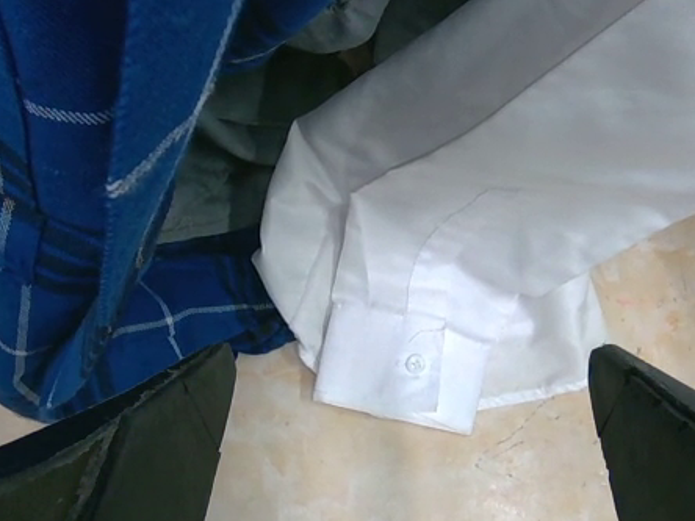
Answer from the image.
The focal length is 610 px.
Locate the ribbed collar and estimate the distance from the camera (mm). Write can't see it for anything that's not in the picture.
can't see it
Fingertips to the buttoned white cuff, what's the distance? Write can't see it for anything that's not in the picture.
212mm
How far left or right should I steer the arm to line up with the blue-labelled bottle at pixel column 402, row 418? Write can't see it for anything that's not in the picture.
can't see it
